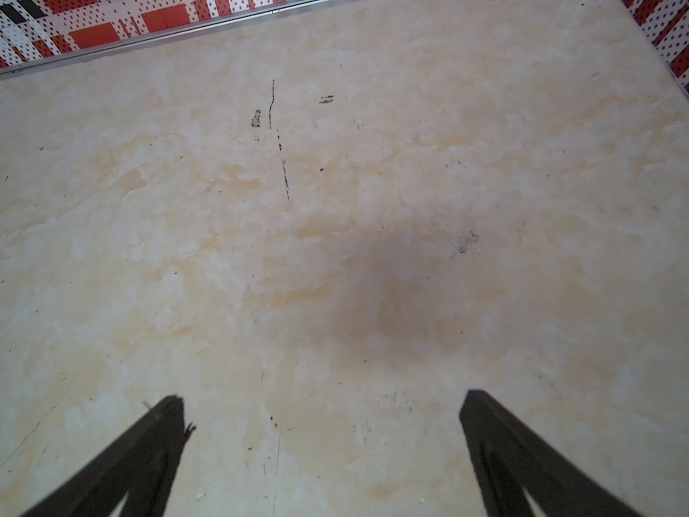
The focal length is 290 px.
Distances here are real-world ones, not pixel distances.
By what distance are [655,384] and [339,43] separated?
381 millimetres

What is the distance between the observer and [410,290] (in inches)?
8.89

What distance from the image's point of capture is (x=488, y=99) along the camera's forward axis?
0.28 m

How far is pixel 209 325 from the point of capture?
0.23 m

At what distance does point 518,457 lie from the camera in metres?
0.07

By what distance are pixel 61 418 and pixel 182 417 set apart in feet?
0.71

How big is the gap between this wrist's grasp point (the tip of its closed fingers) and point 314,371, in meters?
0.12

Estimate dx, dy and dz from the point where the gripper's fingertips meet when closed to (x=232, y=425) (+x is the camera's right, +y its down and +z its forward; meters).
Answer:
(-0.072, 0.063, 0.109)

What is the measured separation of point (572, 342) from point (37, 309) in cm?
43.4

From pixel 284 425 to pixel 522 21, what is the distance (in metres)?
0.42

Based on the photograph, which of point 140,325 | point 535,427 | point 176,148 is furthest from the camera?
point 176,148

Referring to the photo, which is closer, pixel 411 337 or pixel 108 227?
pixel 411 337

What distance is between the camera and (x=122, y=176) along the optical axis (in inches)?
11.27

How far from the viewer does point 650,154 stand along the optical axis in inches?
9.74

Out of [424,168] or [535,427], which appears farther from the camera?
[424,168]

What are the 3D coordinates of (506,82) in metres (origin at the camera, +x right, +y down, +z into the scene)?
(0.152, -0.157, 0.283)

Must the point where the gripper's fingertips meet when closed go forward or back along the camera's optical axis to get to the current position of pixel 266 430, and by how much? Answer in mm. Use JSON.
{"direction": "forward", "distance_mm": 106}

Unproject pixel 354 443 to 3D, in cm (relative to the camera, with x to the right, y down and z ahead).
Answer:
(0.6, 11.5, 19.6)

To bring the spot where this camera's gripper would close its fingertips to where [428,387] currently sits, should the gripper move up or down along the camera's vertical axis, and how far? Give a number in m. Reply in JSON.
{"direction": "down", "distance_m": 0.034}

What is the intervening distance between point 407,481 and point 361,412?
4.5 cm

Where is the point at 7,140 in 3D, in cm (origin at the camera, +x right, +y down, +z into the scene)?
(-41.2, -13.5, 32.0)

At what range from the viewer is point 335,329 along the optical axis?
0.22 metres

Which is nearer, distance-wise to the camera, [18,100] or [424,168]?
[424,168]

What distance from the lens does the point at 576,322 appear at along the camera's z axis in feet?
0.69

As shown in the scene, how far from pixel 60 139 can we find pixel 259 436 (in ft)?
1.26

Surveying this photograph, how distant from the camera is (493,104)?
0.28m

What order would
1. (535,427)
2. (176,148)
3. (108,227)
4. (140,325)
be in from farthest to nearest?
(176,148) → (108,227) → (140,325) → (535,427)
